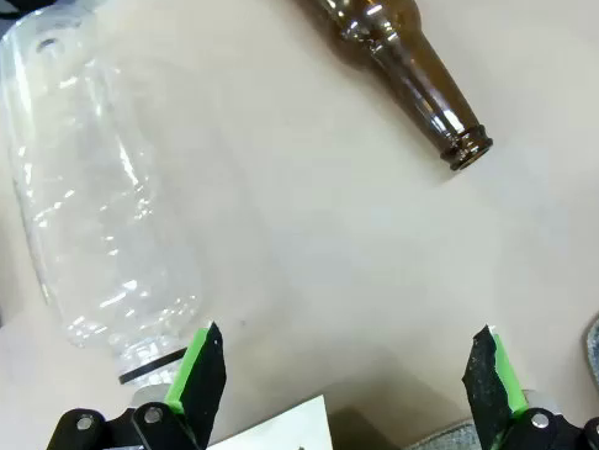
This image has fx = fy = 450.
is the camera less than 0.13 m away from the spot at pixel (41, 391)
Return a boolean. false
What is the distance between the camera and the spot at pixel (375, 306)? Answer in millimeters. I'd estimate 236 mm.
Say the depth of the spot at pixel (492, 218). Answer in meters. It's 0.229 m away.
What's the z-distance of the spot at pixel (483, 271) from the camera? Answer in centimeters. Looks like 22.7 cm.
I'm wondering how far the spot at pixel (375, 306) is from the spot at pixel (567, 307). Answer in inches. Close to 4.4 in.
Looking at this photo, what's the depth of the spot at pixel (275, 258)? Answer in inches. About 9.8 in.
